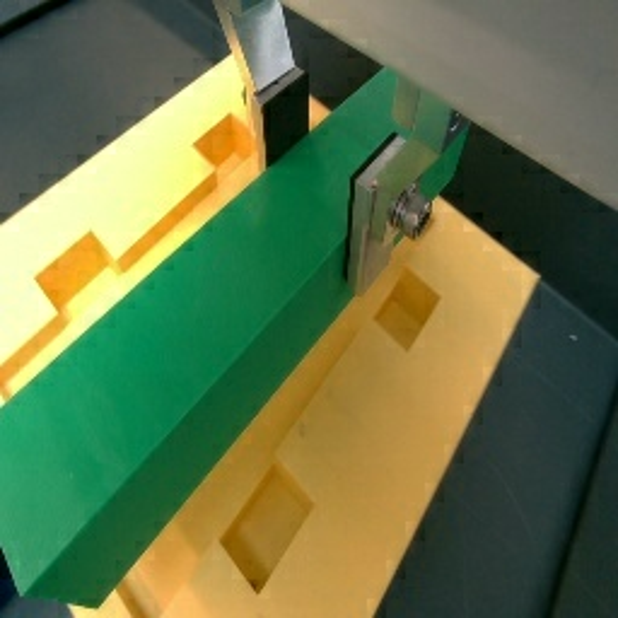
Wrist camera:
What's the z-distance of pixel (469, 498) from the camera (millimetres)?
208 mm
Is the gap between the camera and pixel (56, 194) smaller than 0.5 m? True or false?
true
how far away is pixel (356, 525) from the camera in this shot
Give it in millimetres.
149 mm
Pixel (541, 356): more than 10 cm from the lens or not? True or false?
true
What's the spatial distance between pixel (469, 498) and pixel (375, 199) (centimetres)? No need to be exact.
16 cm
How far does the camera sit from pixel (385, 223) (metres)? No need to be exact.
0.11 m
